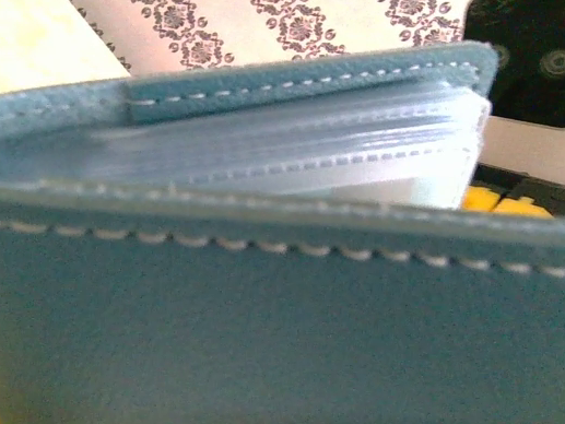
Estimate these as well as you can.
Given the spot at pixel (302,174) and the spot at pixel (338,380), return the one closer to the camera.
spot at pixel (338,380)
How far does the camera sit from the spot at pixel (83,47)? Answer in metres. Just the number.
0.494
What is the distance between the spot at pixel (302,174) and the spot at pixel (138,155), measured point to point? Answer in metres. Just the number.
0.027
Could you estimate how far the spot at pixel (138,155) is from the camera? Answer in metres. Just the number.
0.064
